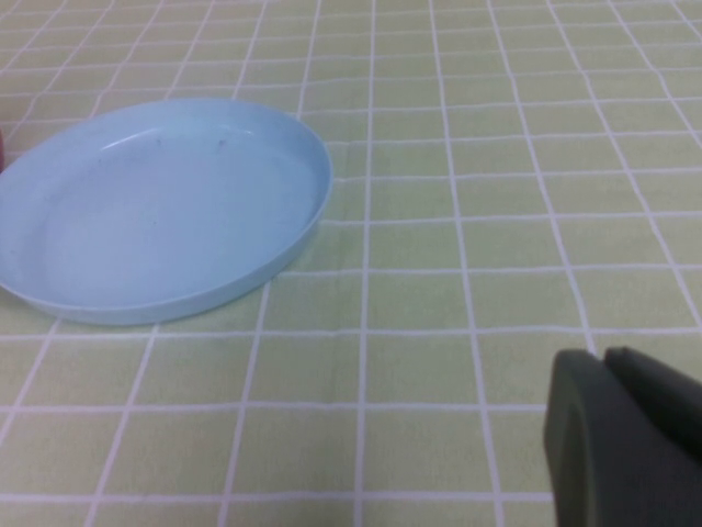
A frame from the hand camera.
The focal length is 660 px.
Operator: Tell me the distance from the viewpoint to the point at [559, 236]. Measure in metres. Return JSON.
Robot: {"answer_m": 0.37}
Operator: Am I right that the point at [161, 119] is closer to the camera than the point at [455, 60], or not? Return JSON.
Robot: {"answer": true}
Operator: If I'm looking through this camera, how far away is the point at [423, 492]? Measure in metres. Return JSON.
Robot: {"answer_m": 0.25}
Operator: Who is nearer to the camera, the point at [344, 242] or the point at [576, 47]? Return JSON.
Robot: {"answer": "point at [344, 242]"}
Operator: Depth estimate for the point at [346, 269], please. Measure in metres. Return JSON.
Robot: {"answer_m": 0.36}
